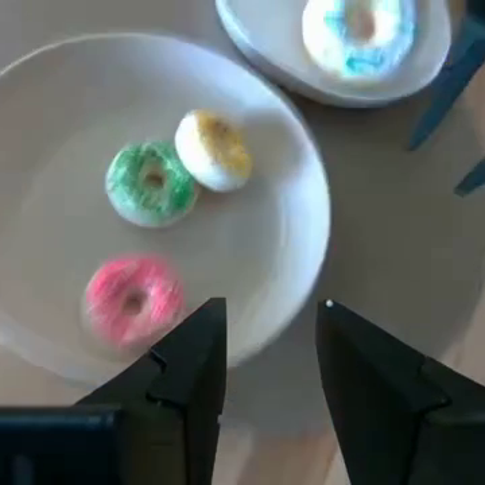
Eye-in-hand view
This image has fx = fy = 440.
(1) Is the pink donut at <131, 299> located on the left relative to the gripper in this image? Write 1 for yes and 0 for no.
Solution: 1
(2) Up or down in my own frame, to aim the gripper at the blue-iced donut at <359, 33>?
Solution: The gripper should go up.
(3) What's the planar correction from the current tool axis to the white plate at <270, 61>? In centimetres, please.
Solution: Shift 0.9 cm right and 7.3 cm up.
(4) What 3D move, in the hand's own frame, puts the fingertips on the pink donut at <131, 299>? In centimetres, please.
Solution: The gripper should go 6.3 cm left, 4.1 cm down and 9.3 cm forward.
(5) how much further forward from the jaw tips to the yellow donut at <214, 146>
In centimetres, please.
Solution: 14.7 cm more.
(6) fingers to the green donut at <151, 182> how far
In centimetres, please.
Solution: 15.0 cm, roughly.
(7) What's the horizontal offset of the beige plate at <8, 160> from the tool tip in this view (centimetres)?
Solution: 13.3 cm left or so.
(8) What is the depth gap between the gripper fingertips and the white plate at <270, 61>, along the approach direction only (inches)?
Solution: It's 8.8 in.
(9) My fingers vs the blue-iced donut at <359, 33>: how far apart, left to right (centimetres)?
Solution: Maybe 7.3 cm right.
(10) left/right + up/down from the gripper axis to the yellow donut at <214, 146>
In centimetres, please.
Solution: Go 2.5 cm left and 2.5 cm up.
